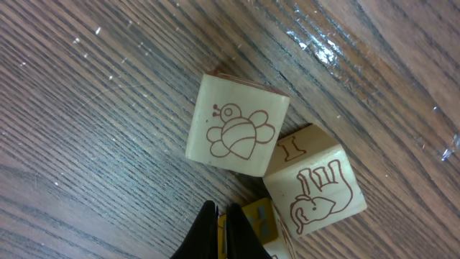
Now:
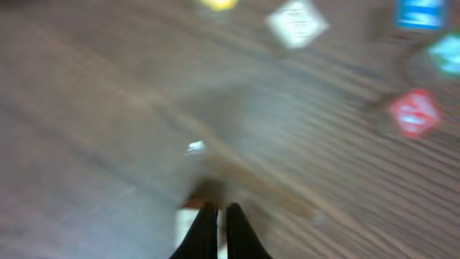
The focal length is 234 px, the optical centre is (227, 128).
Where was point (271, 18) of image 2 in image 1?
out of view
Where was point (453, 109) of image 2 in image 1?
out of view
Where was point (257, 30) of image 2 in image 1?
out of view
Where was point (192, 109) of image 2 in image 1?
out of view
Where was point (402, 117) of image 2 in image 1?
out of view
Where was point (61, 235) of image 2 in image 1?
out of view
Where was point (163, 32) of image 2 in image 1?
out of view
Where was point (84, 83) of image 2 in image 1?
out of view
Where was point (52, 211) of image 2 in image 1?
out of view
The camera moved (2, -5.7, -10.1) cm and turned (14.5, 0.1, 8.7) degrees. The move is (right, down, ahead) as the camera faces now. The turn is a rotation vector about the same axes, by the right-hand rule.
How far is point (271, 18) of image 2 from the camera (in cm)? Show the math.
In image 1: out of view, so can't triangulate
Estimated depth ≈ 20.3 cm
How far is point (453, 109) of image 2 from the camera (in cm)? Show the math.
In image 1: out of view, so can't triangulate
Estimated depth ≈ 20.7 cm
